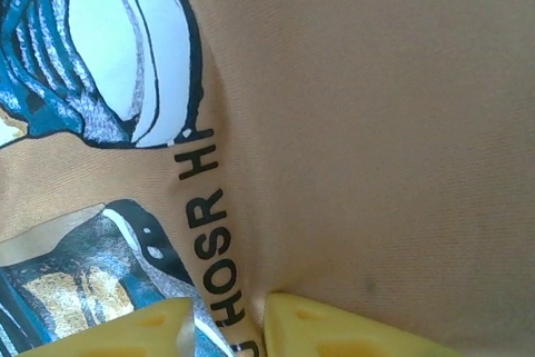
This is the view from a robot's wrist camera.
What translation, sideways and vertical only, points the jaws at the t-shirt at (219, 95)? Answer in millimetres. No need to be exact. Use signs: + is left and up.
(2, 47)
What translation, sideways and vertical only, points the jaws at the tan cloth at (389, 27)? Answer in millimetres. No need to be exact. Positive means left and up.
(-24, 61)
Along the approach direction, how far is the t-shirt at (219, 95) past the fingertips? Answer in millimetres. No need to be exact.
7
